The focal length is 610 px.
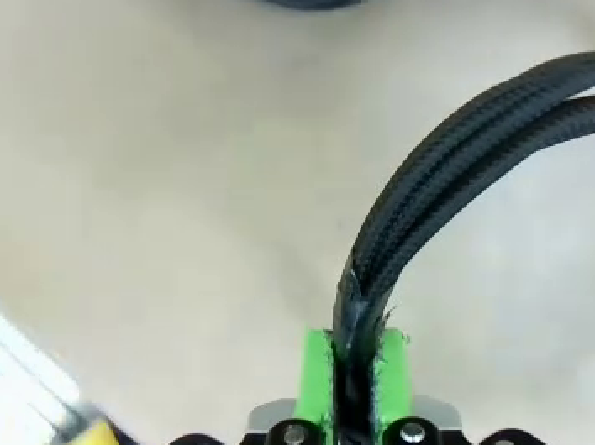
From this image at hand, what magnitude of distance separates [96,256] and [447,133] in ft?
0.51

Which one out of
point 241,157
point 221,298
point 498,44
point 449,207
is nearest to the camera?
point 449,207

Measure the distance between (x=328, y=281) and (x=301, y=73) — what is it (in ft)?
0.26

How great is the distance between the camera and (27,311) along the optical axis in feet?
0.80

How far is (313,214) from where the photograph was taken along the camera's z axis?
213mm

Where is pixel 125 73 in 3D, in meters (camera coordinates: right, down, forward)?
(-0.059, -0.050, 0.196)

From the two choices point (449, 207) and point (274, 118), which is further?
point (274, 118)

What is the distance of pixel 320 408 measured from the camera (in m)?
0.12

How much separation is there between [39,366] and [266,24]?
0.37m

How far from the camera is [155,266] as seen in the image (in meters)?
0.23

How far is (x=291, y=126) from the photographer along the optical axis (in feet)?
0.66

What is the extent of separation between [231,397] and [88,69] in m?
0.14

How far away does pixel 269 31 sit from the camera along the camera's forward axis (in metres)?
0.19

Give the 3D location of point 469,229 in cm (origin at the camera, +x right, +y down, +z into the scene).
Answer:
(6.2, 0.3, 21.1)

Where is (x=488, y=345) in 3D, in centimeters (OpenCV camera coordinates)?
(7.6, 5.0, 23.2)

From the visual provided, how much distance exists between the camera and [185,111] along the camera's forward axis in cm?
20.1

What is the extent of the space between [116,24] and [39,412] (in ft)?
1.27

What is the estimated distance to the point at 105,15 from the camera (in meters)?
0.19

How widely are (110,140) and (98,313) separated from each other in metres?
0.07

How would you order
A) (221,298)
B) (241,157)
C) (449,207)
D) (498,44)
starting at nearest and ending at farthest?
(449,207), (498,44), (241,157), (221,298)

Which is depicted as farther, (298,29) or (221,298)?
(221,298)

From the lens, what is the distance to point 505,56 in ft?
0.60
